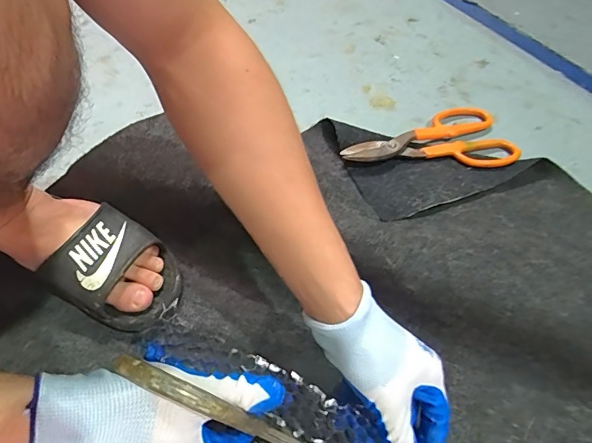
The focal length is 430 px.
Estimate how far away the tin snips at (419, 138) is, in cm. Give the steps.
Edges: (345, 148), (520, 157)
Real size ≈ 26.0 cm
Size in the image = √((520 - 345)² + (157 - 148)²) = 175 px
Distance = focal length · real size / size in the image = 430 · 26.0 / 175 = 63.9 cm
